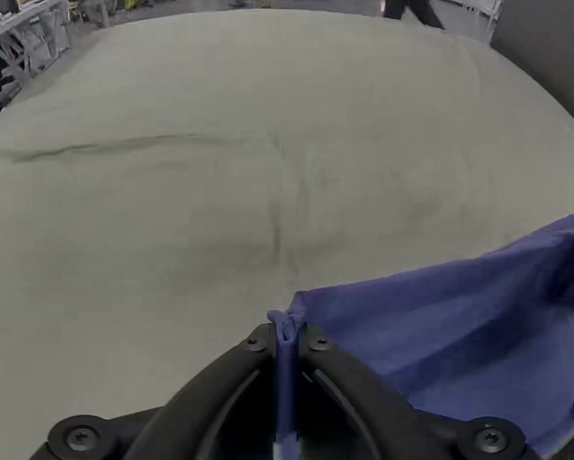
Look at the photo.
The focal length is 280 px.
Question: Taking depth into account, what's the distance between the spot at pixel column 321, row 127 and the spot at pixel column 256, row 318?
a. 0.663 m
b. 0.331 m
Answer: b

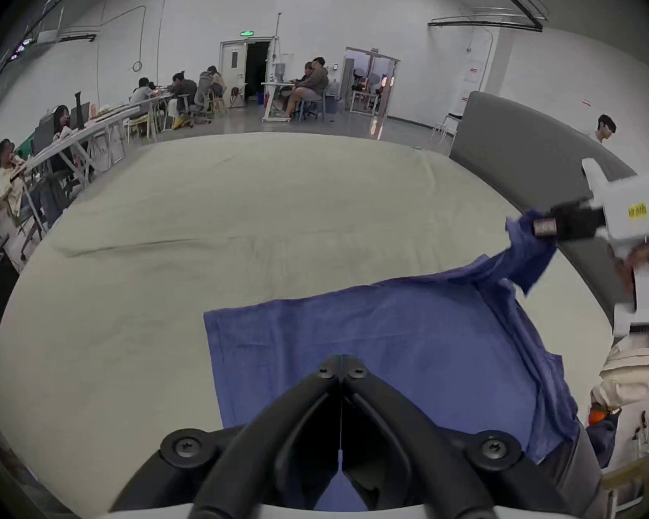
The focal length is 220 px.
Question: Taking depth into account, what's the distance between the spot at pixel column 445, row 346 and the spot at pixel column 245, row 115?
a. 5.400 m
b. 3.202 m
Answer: a

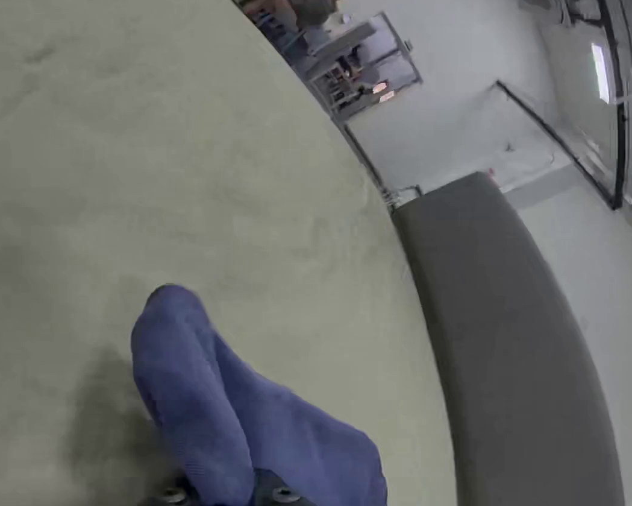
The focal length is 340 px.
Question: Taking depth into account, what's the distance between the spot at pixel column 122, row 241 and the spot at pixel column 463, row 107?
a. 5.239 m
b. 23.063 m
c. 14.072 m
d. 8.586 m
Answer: d

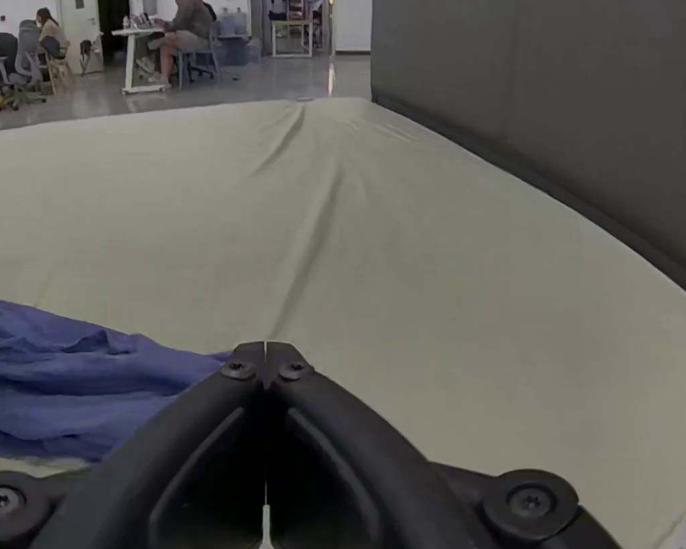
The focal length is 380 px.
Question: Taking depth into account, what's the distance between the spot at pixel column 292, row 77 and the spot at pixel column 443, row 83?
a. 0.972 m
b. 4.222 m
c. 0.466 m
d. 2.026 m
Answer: b

